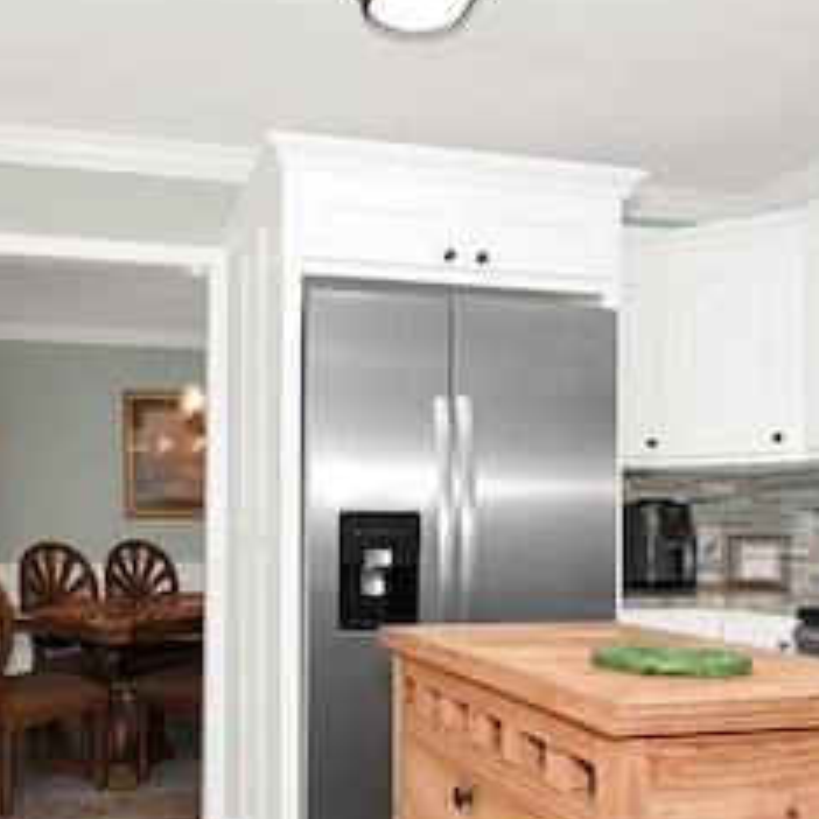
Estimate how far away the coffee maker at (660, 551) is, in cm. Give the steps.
Endpoints: (660, 497), (660, 592)
Actual span ≈ 36.9 cm
Span in the image = 592 − 497 = 95 px
Focal length ≈ 960 px
Distance from the camera = focal length × actual span / span in the image = 960 × 36.9 / 95 = 372.9 cm
